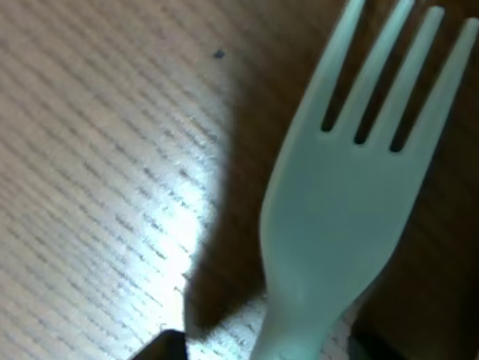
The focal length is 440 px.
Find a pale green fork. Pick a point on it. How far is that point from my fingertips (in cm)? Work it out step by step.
Where the fingertips would meet: pixel (259, 354), depth ≈ 9.5 cm
Pale green fork: pixel (343, 188), depth ≈ 7.9 cm
Ahead = object depth - fingertip depth = 7.9 - 9.5 = -1.6 cm
Right of the fingertips ≈ 1.5 cm
Down from the fingertips ≈ -3.5 cm
Total distance = √(ahead² + right² + down²) = √((-1.6)² + 1.5² + (-3.5)²) = 4.1 cm
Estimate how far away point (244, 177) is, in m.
0.087
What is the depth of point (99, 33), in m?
0.082
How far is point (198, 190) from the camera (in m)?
0.090
